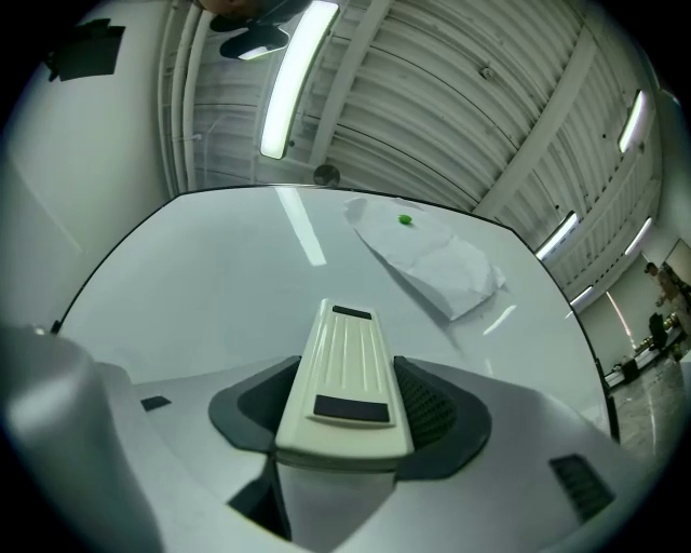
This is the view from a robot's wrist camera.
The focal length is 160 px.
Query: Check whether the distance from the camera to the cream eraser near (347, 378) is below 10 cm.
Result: Yes
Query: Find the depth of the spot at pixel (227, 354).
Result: It's about 11.9 cm away.
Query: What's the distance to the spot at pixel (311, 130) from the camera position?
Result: Roughly 110.8 cm.
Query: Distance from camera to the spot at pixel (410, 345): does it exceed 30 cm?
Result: No
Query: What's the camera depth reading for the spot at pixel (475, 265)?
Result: Roughly 23.1 cm.
